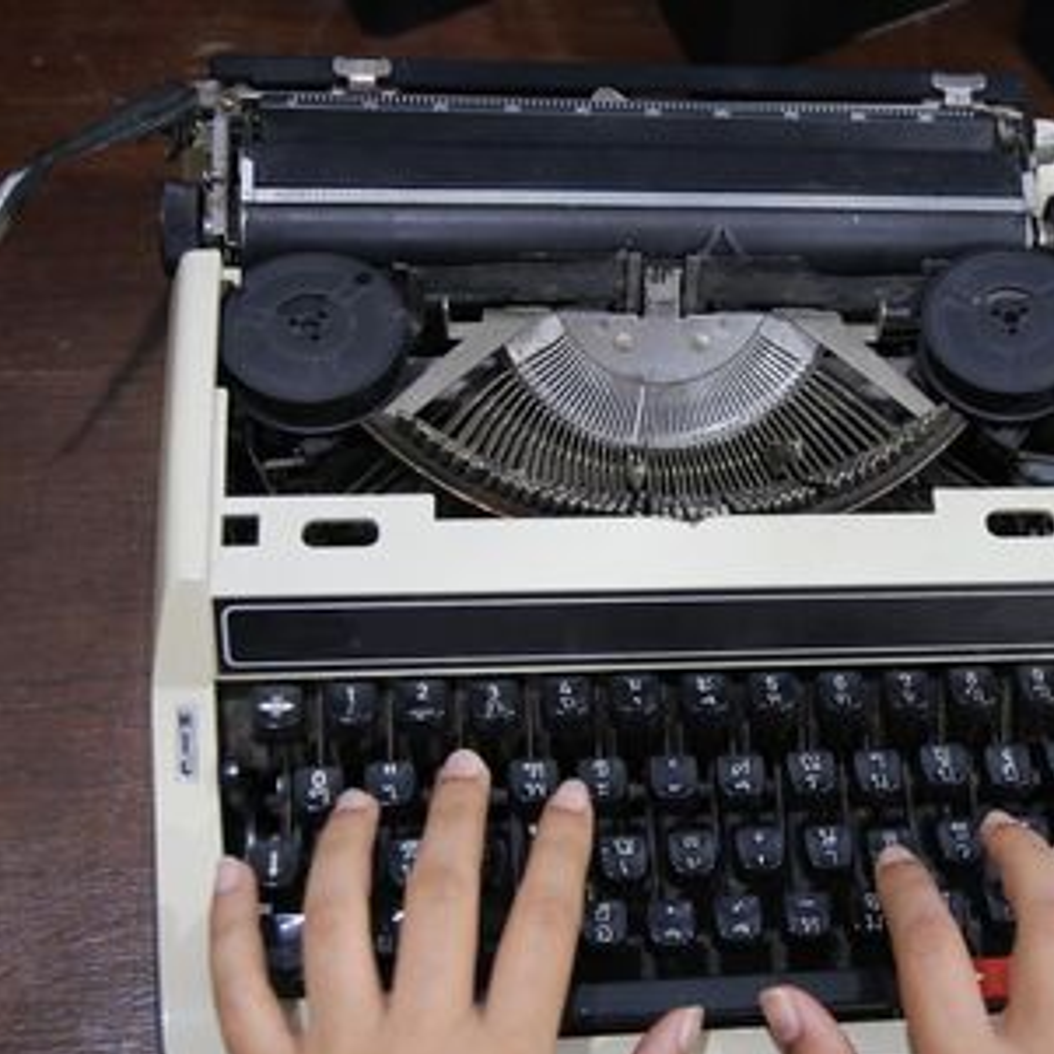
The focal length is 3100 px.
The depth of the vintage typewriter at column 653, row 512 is 34.4 in.
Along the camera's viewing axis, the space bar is 33.8 in out.
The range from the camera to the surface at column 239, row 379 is 33.8 in.
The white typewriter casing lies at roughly 33.8 in from the camera.
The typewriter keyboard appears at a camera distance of 33.9 in.
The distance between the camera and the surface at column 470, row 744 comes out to 33.9 in.
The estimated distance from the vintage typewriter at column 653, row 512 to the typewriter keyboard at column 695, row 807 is 3.3 in.
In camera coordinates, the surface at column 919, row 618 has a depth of 34.4 in.
